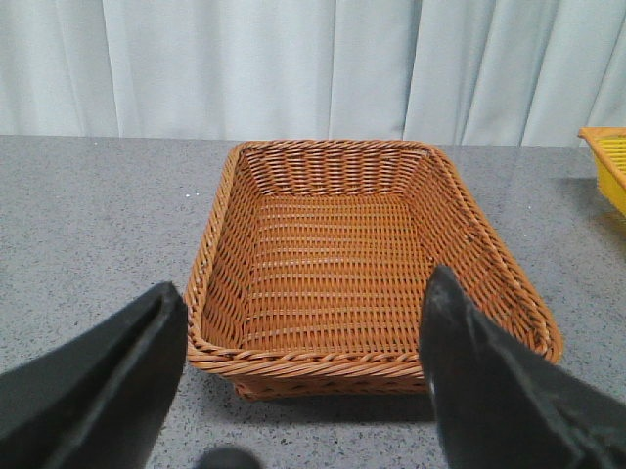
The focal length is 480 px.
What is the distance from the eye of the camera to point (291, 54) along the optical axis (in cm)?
67.3

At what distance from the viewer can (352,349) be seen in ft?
1.19

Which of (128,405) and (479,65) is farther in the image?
(479,65)

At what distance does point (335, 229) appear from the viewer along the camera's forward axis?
1.670ft

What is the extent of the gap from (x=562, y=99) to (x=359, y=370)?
619 mm

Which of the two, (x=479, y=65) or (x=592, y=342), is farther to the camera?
(x=479, y=65)

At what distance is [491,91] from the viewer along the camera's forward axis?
2.339 feet

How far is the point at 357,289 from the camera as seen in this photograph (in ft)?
1.39

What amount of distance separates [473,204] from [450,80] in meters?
0.31

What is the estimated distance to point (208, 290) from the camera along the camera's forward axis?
334 millimetres

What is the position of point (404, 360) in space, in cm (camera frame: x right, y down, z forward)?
(5.3, 8.6, 28.1)

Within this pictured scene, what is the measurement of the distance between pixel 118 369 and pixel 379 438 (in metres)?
0.27

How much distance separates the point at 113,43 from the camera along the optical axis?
65.1 centimetres

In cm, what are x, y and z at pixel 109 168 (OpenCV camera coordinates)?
(-27.0, -5.8, 63.5)

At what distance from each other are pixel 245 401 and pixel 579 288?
0.33m

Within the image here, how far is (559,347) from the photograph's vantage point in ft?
0.98

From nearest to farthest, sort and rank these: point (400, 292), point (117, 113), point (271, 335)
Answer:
point (271, 335) → point (400, 292) → point (117, 113)

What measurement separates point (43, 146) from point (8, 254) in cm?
27.9

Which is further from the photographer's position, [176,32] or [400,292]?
[176,32]

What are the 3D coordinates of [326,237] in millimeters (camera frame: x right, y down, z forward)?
(13, 26, 494)

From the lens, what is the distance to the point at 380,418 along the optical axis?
0.32m

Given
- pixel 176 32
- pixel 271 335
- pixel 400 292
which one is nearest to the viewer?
pixel 271 335

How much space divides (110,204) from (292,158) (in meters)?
0.22
